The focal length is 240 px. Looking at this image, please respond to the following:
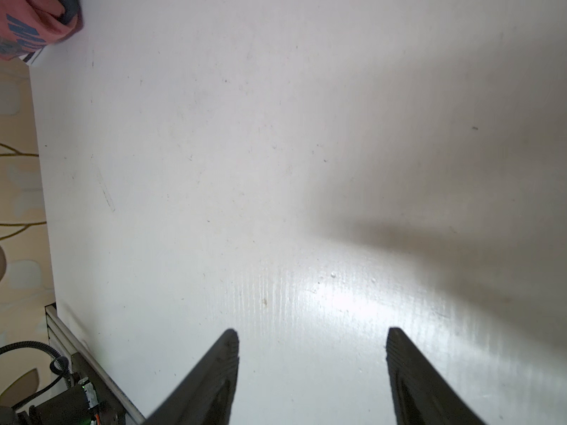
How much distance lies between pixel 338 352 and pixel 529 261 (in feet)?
0.350

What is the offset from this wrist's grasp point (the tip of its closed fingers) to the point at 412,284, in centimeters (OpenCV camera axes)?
(5.4, -1.5, 1.8)

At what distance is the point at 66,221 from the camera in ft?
1.532

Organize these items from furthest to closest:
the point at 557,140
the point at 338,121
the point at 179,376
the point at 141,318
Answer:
the point at 141,318 → the point at 179,376 → the point at 338,121 → the point at 557,140

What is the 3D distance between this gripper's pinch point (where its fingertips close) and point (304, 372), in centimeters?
8.6

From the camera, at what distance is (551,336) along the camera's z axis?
0.269 feet

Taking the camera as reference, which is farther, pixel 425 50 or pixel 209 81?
pixel 209 81

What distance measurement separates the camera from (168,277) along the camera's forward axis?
261 mm

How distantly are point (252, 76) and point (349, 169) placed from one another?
0.092 m

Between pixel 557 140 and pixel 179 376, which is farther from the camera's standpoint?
pixel 179 376

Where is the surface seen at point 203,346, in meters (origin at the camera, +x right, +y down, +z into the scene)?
(-0.073, 0.117, 0.234)

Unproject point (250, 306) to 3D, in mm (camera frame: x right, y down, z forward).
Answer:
(-24, 67, 188)

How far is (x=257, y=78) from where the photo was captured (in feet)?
0.518

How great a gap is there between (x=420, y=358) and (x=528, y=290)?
0.062 m

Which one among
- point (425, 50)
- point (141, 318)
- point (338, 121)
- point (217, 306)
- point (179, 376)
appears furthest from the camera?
point (141, 318)

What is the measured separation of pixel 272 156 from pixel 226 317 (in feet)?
0.437

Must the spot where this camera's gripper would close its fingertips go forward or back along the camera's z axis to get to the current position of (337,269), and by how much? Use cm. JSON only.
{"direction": "forward", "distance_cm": 4.3}

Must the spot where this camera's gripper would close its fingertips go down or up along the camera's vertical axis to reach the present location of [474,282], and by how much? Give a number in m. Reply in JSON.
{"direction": "up", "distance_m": 0.020}

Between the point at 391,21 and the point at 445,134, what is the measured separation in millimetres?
57

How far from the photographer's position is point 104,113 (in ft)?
1.035

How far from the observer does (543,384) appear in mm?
85

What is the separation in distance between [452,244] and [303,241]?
8.1cm

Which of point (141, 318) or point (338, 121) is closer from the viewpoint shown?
point (338, 121)

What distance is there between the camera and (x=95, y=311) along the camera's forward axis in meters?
0.423

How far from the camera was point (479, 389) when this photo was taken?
0.099 m

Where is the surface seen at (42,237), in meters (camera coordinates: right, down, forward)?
(-0.550, 0.053, 0.621)

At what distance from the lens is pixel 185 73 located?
0.676 feet
